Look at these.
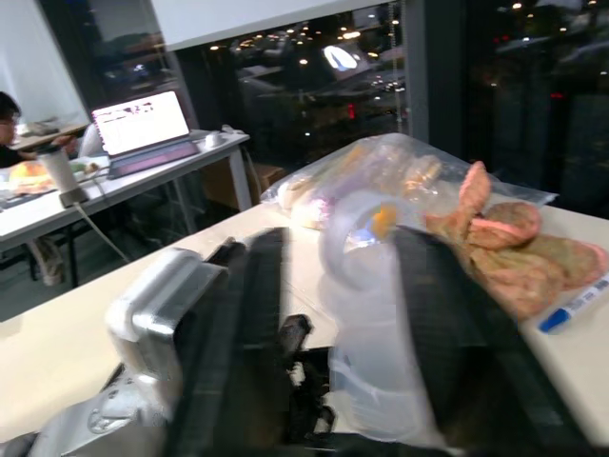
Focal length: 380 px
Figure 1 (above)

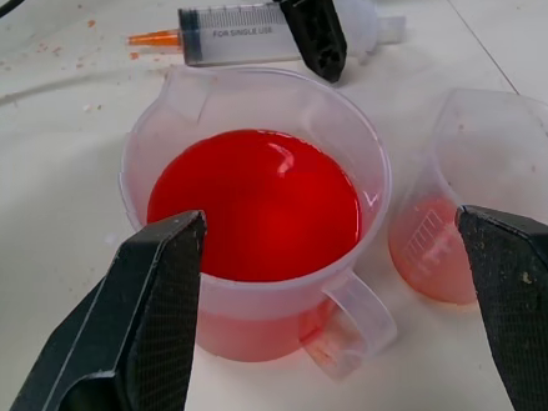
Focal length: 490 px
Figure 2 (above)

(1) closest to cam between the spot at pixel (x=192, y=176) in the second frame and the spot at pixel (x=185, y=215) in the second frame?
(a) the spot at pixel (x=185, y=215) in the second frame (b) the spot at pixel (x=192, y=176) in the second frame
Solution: a
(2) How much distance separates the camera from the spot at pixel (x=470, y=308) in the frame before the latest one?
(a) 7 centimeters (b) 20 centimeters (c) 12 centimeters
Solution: a
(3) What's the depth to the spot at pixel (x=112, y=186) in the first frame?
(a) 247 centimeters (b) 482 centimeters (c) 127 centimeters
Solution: c
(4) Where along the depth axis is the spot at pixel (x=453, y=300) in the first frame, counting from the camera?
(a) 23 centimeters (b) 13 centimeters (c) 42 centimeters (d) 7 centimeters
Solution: d
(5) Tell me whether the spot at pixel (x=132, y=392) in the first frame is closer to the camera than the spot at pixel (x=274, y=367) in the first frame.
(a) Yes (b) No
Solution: b
